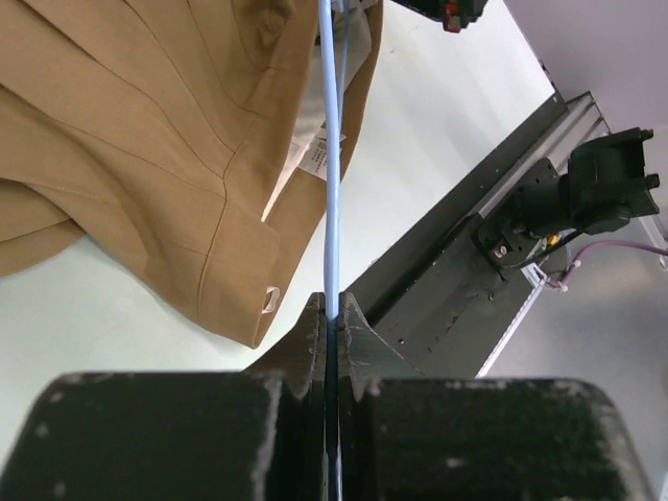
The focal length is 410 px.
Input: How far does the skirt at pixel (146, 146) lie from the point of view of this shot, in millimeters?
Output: Roughly 254 mm
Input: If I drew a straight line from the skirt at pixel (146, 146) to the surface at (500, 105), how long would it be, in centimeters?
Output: Roughly 46.4 cm
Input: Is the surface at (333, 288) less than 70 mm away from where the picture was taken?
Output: No
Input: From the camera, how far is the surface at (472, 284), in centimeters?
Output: Roughly 44.3 cm
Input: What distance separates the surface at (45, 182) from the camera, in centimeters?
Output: Roughly 23.2 cm
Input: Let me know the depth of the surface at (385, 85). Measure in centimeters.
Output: Roughly 44.3 cm
